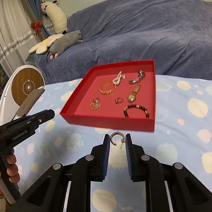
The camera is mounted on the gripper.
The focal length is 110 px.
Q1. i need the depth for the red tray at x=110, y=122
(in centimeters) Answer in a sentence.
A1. The distance between the lens and the red tray at x=110, y=122 is 22.9 centimetres.

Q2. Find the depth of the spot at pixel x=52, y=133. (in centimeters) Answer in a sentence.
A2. The scene depth at the spot at pixel x=52, y=133 is 30.5 centimetres.

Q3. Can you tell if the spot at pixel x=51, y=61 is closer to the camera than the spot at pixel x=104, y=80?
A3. No

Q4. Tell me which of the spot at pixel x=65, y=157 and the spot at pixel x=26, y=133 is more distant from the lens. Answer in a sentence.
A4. Measured from the camera, the farther of the spot at pixel x=65, y=157 and the spot at pixel x=26, y=133 is the spot at pixel x=65, y=157.

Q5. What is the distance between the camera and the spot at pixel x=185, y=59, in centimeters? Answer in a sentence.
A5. The spot at pixel x=185, y=59 has a depth from the camera of 54.2 centimetres.

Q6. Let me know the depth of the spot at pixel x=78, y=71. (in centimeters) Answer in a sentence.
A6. Seen from the camera, the spot at pixel x=78, y=71 lies at a depth of 96.7 centimetres.

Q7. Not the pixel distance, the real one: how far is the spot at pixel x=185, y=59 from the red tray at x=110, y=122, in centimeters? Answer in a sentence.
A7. The distance of the spot at pixel x=185, y=59 from the red tray at x=110, y=122 is about 69.6 centimetres.

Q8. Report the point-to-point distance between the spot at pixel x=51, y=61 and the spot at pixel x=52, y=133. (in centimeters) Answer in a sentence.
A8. The straight-line distance between the spot at pixel x=51, y=61 and the spot at pixel x=52, y=133 is 106.9 centimetres.

